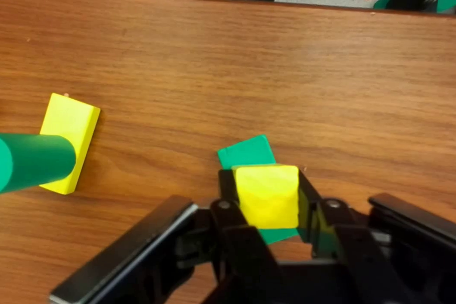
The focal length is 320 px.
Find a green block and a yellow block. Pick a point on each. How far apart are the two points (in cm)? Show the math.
Green block: at (249, 152), depth ≈ 17.9 cm
Yellow block: at (267, 198), depth ≈ 15.8 cm
Difference in the image plane ≈ 2.4 cm
Depth difference = 17.9 - 15.8 = 2.1 cm
Distance = √(difference in the image plane² + depth difference²) = √(2.4² + 2.1²) = 3.2 cm
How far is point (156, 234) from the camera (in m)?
0.105
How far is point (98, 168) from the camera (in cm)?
21.8
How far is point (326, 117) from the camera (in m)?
0.204
